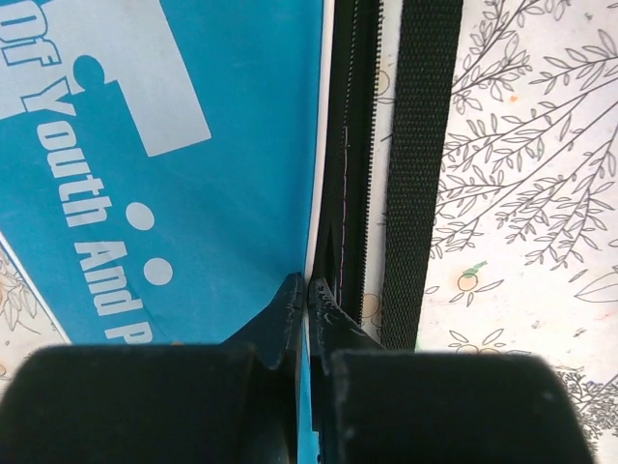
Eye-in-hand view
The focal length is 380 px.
### Give me the range from the camera to the point at <589, 163>.
A) 13.2 centimetres
B) 19.7 centimetres
A) 13.2 centimetres

### So how far is the point at <351, 293> from the point at <407, 104>?
A) 10.8 centimetres
B) 7.7 centimetres
C) 5.5 centimetres
D) 15.2 centimetres
B) 7.7 centimetres

### Distance of the point at <351, 293> from the lens?
A) 15.8 centimetres
B) 23.0 centimetres
A) 15.8 centimetres

